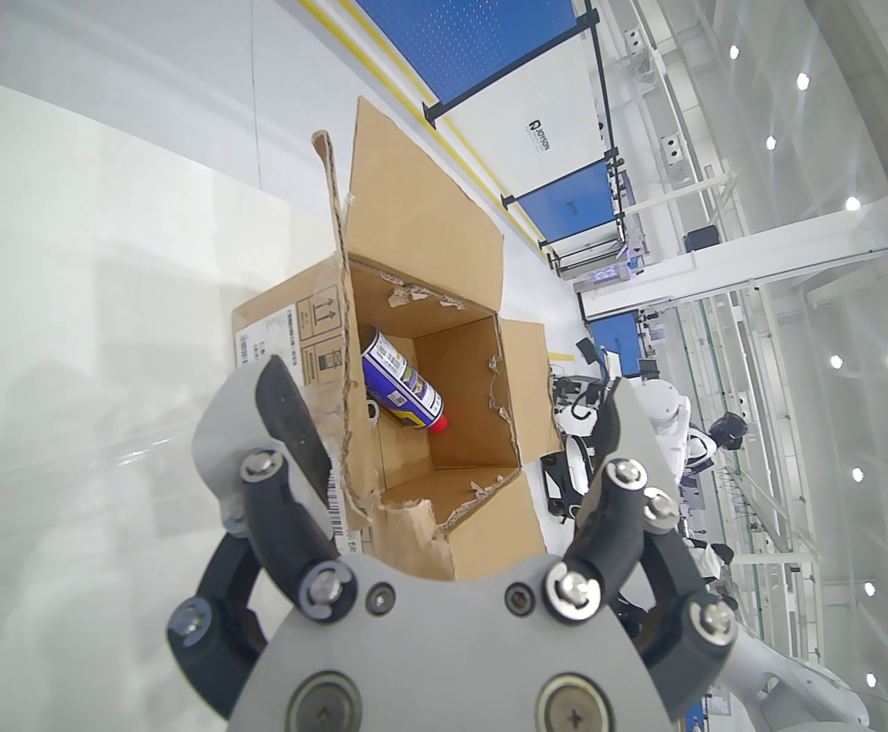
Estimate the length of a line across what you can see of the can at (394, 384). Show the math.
Real span ≈ 6.7 cm
Opposite edges: (376, 403), (413, 367)
Span in the image = √((413 − 376)² + (403 − 367)²) = 52 px
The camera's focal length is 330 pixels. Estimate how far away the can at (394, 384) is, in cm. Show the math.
Distance = focal length × real span ÷ span in the image = 330 × 6.7 ÷ 52 = 42.5 cm
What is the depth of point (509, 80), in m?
2.110
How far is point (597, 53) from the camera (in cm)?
193.4
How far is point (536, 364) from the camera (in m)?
0.566
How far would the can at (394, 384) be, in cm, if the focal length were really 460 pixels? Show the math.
Distance = focal length × real span ÷ span in the image = 460 × 6.7 ÷ 52 = 59.3 cm
